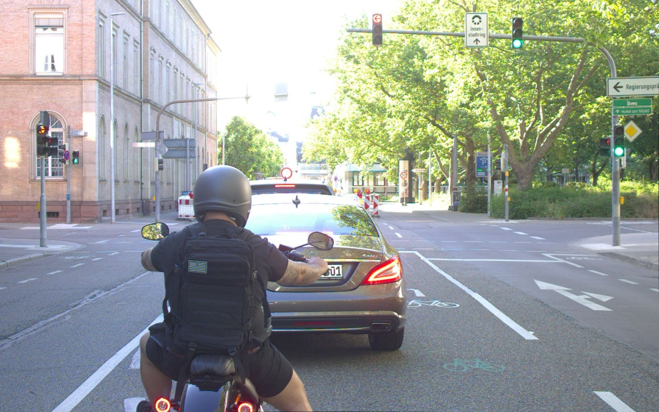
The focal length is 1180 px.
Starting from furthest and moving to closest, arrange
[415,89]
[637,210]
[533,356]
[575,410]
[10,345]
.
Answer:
[415,89] → [637,210] → [10,345] → [533,356] → [575,410]

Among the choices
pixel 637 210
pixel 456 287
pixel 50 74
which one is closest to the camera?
pixel 456 287

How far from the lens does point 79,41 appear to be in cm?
4829

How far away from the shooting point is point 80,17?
48.3 m

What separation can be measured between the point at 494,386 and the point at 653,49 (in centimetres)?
4330

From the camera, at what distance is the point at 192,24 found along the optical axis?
76.3m

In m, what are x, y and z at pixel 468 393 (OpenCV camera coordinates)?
(1.04, 1.40, 8.66)

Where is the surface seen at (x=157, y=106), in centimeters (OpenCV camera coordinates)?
(-876, -487, 6070)

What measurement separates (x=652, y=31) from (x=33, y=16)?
2618 cm

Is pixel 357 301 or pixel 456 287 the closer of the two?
pixel 357 301

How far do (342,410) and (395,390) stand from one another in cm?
99

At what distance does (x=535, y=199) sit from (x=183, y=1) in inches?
1064

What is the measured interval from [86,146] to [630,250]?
26495mm

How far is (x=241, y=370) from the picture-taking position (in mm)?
4850

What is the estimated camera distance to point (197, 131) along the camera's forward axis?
7765cm

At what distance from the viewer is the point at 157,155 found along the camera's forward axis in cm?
6072

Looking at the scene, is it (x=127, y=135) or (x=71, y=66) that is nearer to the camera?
(x=71, y=66)

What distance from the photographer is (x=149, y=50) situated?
59.9 m

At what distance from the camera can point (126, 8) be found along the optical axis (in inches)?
2092

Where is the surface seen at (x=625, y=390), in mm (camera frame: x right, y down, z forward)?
(2251, 1419, 8882)

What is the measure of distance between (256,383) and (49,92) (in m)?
45.0

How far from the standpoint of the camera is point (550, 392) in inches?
347

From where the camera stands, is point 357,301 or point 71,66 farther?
point 71,66
